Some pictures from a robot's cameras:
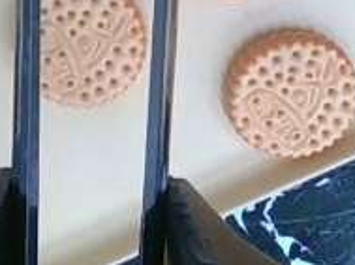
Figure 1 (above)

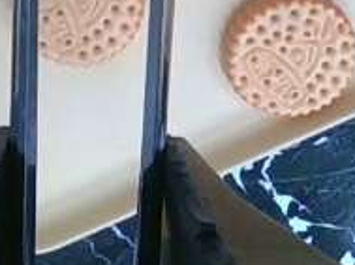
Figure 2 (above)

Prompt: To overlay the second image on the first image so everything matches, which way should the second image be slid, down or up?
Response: down

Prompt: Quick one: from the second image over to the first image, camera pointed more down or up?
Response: up

